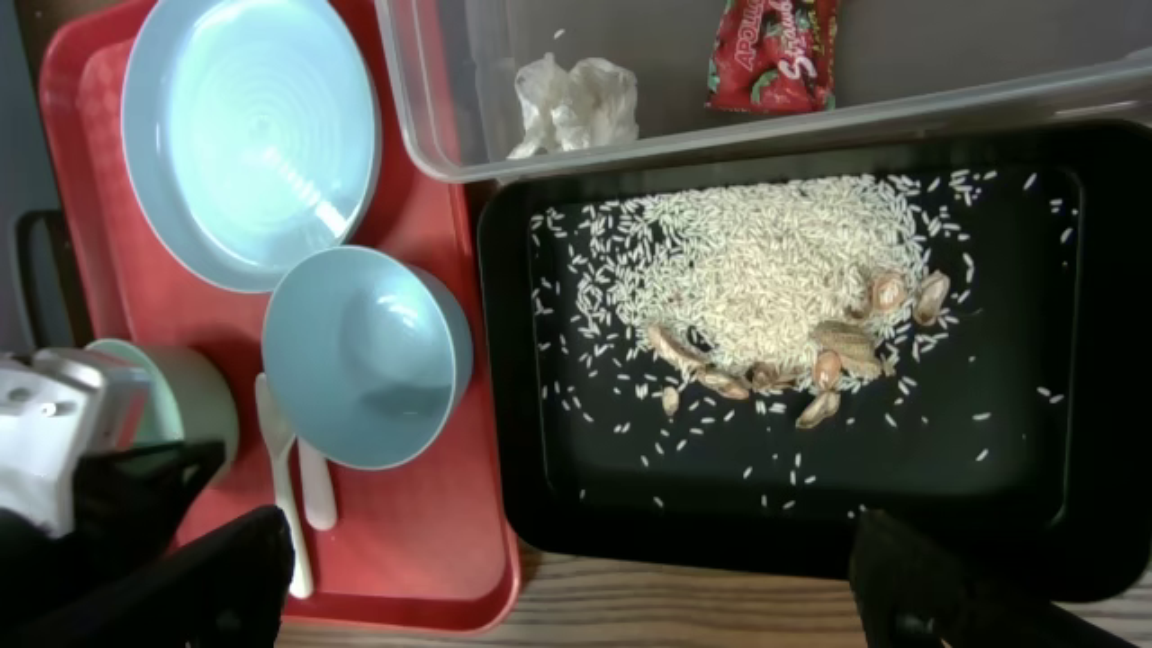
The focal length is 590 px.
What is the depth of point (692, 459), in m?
0.306
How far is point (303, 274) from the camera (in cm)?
31.1
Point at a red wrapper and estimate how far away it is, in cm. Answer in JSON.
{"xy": [774, 53], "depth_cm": 25.6}
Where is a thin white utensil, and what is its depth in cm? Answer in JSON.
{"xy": [281, 488], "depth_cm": 38.8}
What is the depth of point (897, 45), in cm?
25.0
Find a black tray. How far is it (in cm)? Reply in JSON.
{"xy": [1026, 510], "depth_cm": 26.4}
